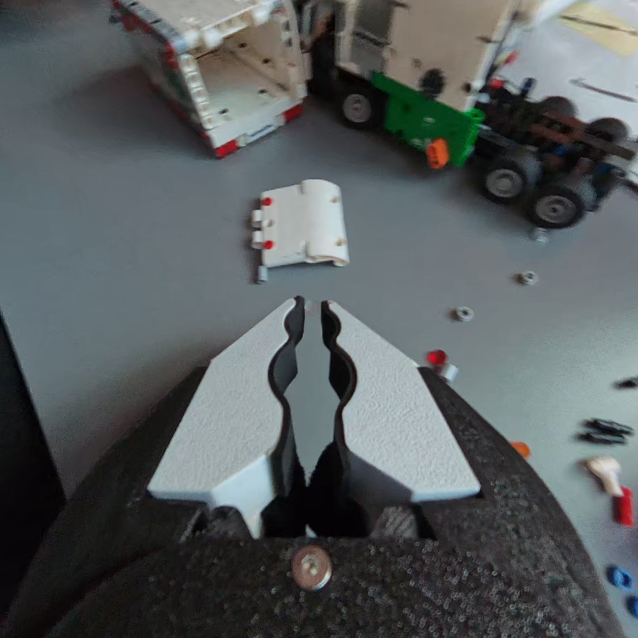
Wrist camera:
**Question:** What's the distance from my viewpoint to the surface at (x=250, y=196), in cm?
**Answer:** Roughly 22.4 cm

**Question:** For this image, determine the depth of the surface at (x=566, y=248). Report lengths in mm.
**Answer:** Roughly 205 mm

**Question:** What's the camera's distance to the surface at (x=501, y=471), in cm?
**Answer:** Roughly 6.6 cm

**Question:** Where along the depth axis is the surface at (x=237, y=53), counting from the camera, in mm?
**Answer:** Roughly 264 mm

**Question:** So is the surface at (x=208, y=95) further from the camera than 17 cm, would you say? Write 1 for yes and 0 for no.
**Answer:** 1

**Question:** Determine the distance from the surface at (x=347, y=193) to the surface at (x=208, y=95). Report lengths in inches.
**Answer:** Roughly 4.9 in

